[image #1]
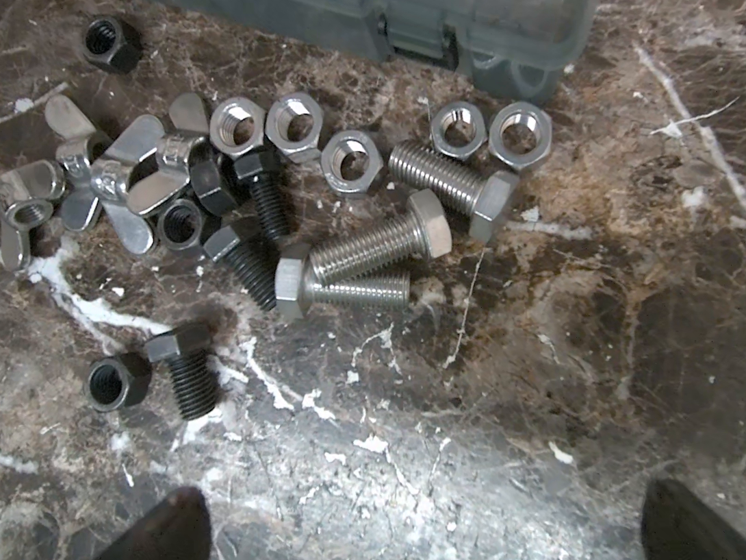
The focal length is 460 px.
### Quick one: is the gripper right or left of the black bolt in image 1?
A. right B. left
A.

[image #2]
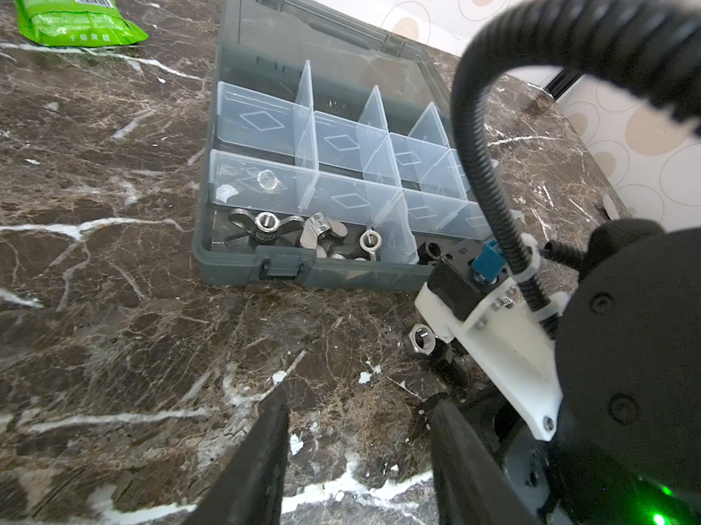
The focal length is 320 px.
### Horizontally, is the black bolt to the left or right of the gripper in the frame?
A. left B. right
B.

